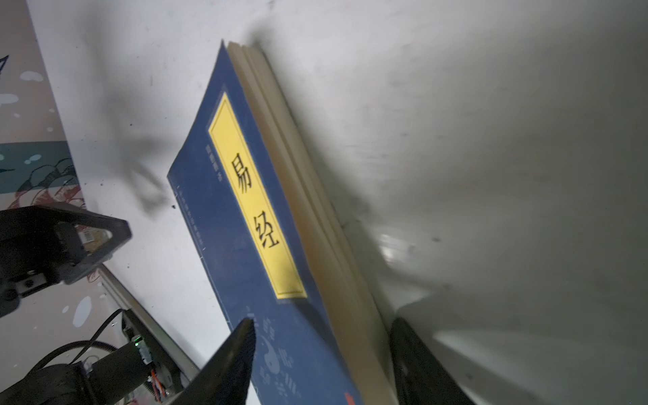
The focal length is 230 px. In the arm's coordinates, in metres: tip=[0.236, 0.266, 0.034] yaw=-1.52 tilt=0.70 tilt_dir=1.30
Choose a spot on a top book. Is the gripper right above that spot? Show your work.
Top book: pixel (280, 265)
Spot straight below the gripper: (320, 329)
Offset right in the image ≈ -0.023 m
Offset up in the image ≈ 0.019 m
Image right, in the arm's axes = (cos(yaw), sin(yaw)) = (cos(-1.52), sin(-1.52)) = (0.051, -0.999)
Image up, in the arm's axes = (-sin(yaw), cos(yaw)) = (0.999, 0.051)
Move = offset right * image right + offset up * image up = -0.023 * (0.051, -0.999) + 0.019 * (0.999, 0.051) = (0.018, 0.024) m
Goal = tip + move = (0.236, 0.266) + (0.018, 0.024) = (0.254, 0.290) m
Length of the move = sqrt(0.018^2 + 0.024^2) = 0.030 m
Lined up (within 0.02 m)? 0.030 >= 0.02, so no
